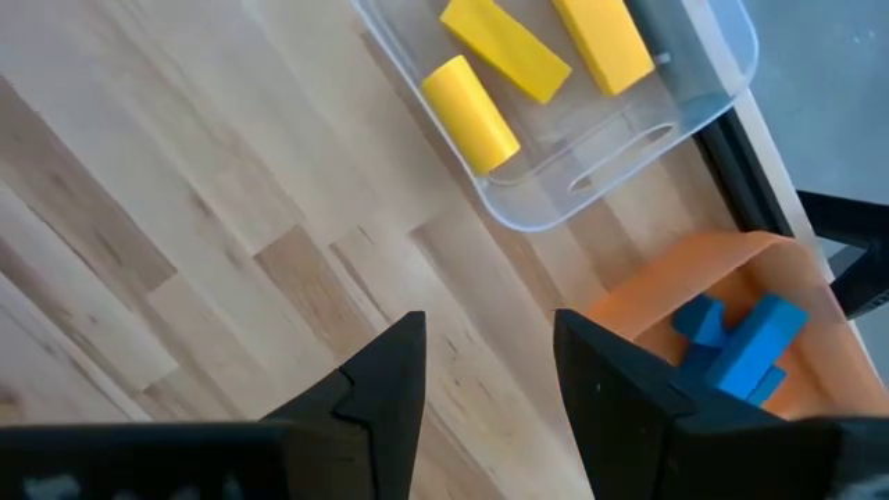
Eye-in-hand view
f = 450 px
(1) Would the yellow bar block seen at (452, 89) make it through a 40mm-wide passage? (Y/N)
Solution: Y
(2) What distance is there between the blue bar block seen at (764, 335) and the yellow bar block seen at (452, 89)? Report lengths in millimetres. Tell me briefly.
Solution: ~239mm
(3) Guess how far the yellow bar block seen at (452, 89) is from the lens. Report lengths in millimetres. Answer in a sentence.
Solution: I'd say 240mm.
(4) What's the physical length of the yellow bar block seen at (452, 89)? Report lengths in millimetres. Tell me briefly.
Solution: 61mm.
